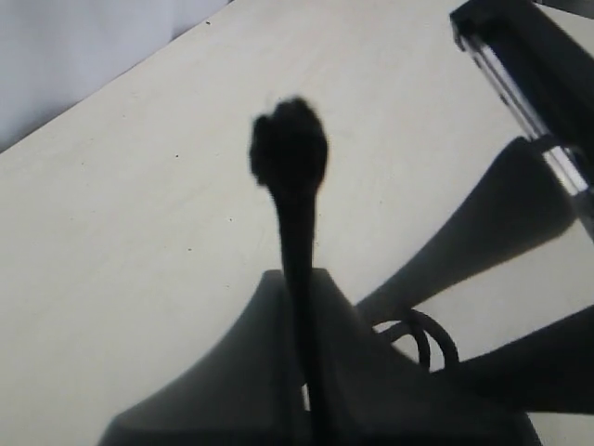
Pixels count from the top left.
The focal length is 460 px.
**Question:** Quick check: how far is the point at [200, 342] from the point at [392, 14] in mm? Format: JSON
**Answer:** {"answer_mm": 589}

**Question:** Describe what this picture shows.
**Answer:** Dark, silhouetted gripper parts and a blurry upright black shape with a rounded top are seen against a plain, pale surface.

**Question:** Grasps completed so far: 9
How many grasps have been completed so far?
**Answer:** 9 grasps

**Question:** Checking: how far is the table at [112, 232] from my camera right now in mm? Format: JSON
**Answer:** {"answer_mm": 353}

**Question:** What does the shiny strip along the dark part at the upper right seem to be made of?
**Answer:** Metal, by the look of it

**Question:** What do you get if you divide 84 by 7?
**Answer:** Dividing 84 by 7 gives 12.

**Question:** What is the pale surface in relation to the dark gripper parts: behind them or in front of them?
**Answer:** The pale surface is behind the dark gripper parts.

